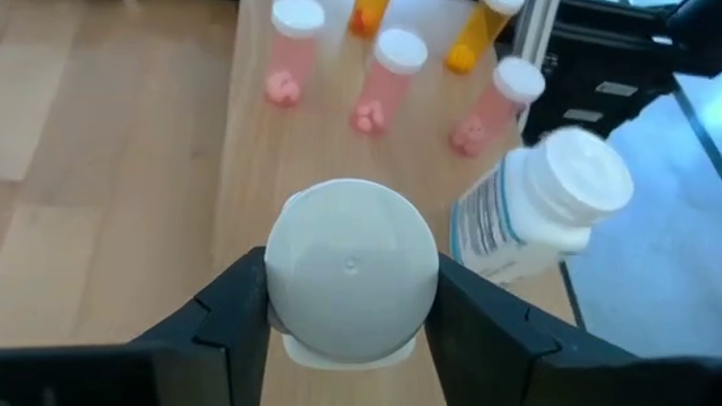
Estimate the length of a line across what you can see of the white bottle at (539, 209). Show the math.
Real span: about 5.0 cm
Opposite edges: (498, 165), (577, 251)
Apparent span = sqrt((577 - 498)^2 + (251 - 165)^2) = 117 px
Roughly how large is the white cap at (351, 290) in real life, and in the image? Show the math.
Real span: about 4.2 cm
Opposite edges: (351, 180), (351, 368)
Apparent span = 368 - 180 = 188 px
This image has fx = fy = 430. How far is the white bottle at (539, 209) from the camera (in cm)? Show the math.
Distance = focal length * real span / apparent span = 430 * 5.0 / 117 = 18.4 cm
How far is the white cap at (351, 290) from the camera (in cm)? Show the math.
Distance = focal length * real span / apparent span = 430 * 4.2 / 188 = 9.6 cm
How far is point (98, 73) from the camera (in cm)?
30.0
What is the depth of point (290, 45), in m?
0.228
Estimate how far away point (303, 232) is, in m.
0.095
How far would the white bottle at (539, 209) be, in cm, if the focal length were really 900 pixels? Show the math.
Distance = focal length * real span / apparent span = 900 * 5.0 / 117 = 38.5 cm
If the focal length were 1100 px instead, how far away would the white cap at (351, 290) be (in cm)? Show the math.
Distance = focal length * real span / apparent span = 1100 * 4.2 / 188 = 24.6 cm
